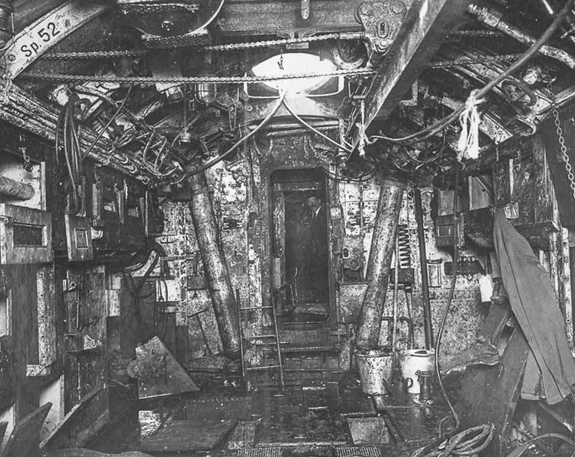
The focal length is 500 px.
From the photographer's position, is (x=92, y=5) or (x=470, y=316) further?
(x=470, y=316)

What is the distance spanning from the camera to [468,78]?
5.61 meters

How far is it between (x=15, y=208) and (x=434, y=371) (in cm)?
584

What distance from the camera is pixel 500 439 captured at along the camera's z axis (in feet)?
16.7

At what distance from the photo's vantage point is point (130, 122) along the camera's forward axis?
661 centimetres

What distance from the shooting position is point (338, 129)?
8.33 m

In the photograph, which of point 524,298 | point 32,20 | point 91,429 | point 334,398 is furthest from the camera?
point 334,398

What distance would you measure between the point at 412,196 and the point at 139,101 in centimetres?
532

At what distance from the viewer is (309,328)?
30.0ft

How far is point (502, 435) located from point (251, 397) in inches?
157

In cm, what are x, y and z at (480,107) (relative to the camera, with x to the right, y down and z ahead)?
(247, -154, 639)

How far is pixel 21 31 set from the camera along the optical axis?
13.3ft

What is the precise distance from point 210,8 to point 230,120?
3405 mm

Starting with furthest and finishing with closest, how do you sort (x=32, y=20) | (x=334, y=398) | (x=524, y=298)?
(x=334, y=398)
(x=524, y=298)
(x=32, y=20)

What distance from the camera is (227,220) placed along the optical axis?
31.0 ft

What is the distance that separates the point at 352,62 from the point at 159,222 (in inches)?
209

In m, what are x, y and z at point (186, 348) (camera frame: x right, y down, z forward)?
(-1.89, 2.26, 9.18)

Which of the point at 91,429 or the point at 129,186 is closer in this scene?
the point at 91,429

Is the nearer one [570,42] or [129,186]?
[570,42]

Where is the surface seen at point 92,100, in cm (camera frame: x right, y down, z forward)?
(-217, -141, 566)

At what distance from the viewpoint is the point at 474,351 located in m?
6.27

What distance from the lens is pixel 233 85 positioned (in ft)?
22.1

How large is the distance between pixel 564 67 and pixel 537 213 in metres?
1.93
